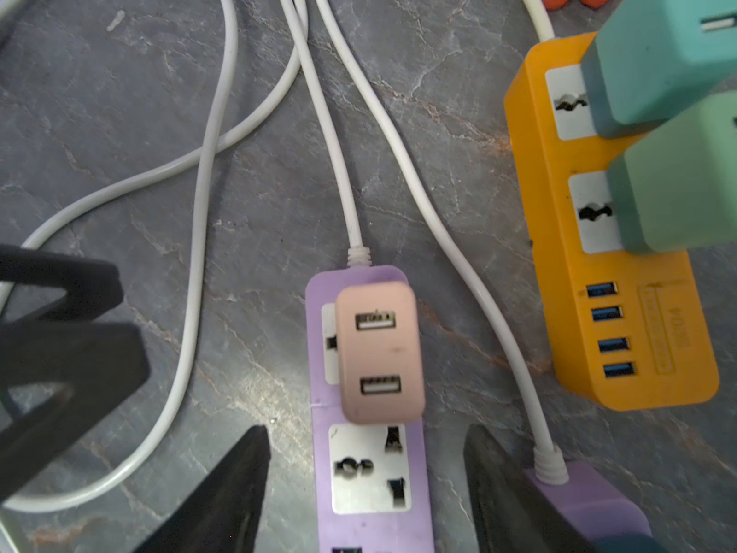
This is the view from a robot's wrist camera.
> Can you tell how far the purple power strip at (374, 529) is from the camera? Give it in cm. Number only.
13.5
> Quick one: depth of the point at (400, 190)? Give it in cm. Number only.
17.8
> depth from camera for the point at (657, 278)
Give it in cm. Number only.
13.3
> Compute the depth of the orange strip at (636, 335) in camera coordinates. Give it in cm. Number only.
13.1
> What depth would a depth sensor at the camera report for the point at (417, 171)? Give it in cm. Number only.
17.8
